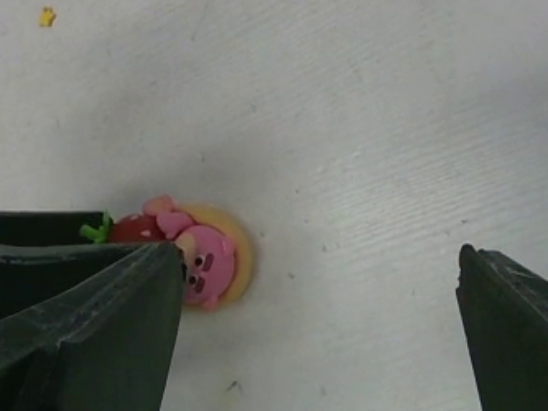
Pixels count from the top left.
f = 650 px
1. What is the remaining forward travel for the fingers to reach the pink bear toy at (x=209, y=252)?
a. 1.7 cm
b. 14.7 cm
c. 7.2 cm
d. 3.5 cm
c.
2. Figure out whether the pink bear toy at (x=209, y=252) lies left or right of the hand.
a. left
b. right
a.
